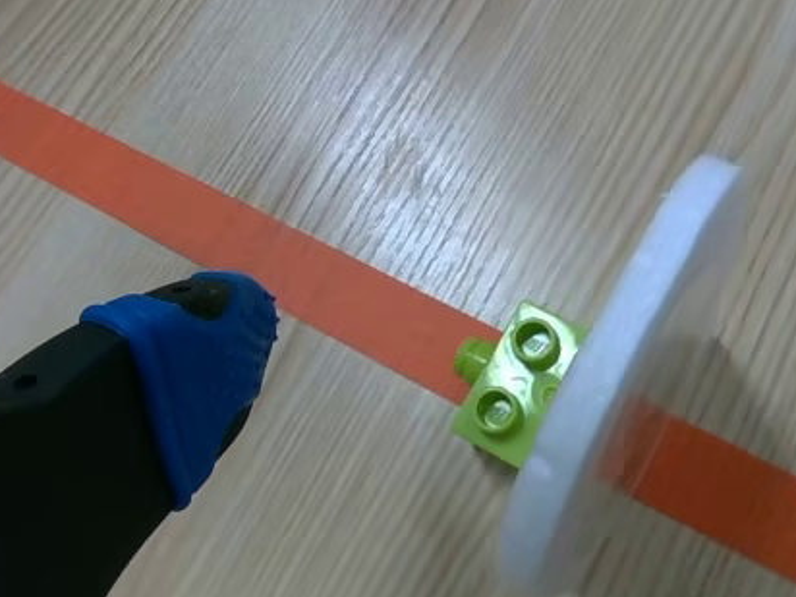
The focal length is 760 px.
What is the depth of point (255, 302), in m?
0.11
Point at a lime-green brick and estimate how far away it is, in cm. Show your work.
Pixel: (516, 385)
Opposite edges: (473, 446), (537, 308)
Size in the image = √((537 - 473)² + (446 - 308)²) = 152 px
Real size ≈ 3.3 cm
Depth = focal length · real size / size in the image = 760 · 3.3 / 152 = 16.5 cm
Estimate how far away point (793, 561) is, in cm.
15.7
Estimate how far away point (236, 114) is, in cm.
21.9
